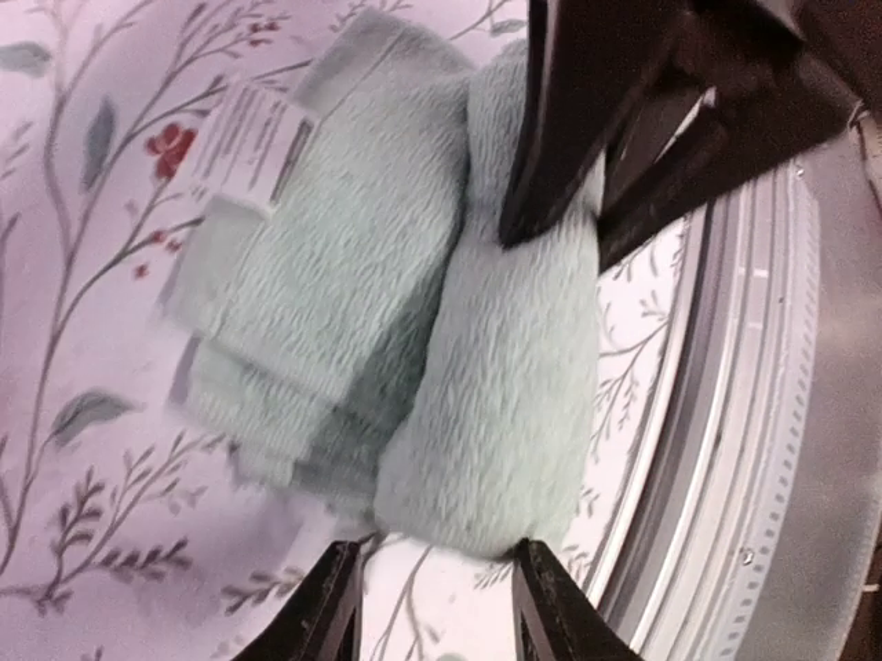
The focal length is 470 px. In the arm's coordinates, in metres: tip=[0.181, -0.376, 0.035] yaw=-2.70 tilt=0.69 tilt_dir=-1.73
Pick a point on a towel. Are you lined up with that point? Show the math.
Towel: pixel (483, 468)
Going straight down, the gripper lands at: (390, 521)
Error right in the image ≈ 0.003 m
Error up in the image ≈ 0.023 m
Image right, in the arm's axes = (cos(yaw), sin(yaw)) = (cos(-2.70), sin(-2.70)) = (-0.904, -0.427)
Image up, in the arm's axes = (-sin(yaw), cos(yaw)) = (0.427, -0.904)
Move = error right × image right + error up × image up = 0.003 × (-0.904, -0.427) + 0.023 × (0.427, -0.904) = (0.007, -0.022) m
Target = tip + move = (0.181, -0.376) + (0.007, -0.022) = (0.188, -0.398) m
Length of the move = √(0.007² + (-0.022)²) = 0.023 m
Lined up (within 0.02 m)? 0.023 ≥ 0.02, so no
